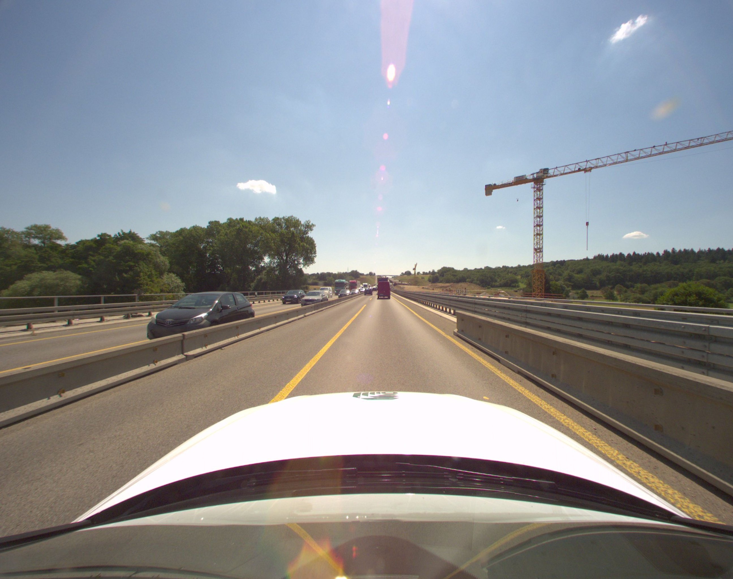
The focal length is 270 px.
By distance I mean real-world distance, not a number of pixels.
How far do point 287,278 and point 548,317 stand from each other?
72.9m

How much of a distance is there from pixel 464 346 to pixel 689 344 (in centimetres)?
426

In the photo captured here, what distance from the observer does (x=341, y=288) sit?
2565 inches

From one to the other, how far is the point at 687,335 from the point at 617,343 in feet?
3.55

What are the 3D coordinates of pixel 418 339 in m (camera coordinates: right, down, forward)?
(1.38, 1.53, 8.14)

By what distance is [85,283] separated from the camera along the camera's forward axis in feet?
167

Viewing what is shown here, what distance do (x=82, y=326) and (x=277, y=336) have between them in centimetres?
940

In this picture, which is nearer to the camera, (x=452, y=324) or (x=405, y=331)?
(x=405, y=331)

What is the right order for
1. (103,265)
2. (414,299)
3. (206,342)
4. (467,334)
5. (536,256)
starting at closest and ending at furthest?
(206,342) < (467,334) < (414,299) < (103,265) < (536,256)

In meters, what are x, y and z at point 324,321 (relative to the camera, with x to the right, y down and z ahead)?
(-2.27, 1.60, 13.23)

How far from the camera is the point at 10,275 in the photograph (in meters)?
71.7

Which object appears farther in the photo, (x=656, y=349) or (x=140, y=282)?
(x=140, y=282)

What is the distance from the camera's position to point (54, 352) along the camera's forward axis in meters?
6.98

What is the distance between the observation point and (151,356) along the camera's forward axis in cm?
519

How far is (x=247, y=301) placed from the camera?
1096cm

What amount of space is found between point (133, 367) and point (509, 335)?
6.96m

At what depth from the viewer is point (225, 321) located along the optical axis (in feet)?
29.4

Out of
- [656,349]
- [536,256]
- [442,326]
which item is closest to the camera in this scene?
[656,349]

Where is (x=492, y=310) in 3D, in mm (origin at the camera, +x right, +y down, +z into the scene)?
(4183, 774, 9472)

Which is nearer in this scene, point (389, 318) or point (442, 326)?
point (442, 326)

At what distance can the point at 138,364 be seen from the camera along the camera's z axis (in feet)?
16.1

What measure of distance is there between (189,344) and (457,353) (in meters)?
6.16

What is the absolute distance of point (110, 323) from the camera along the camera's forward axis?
42.2ft
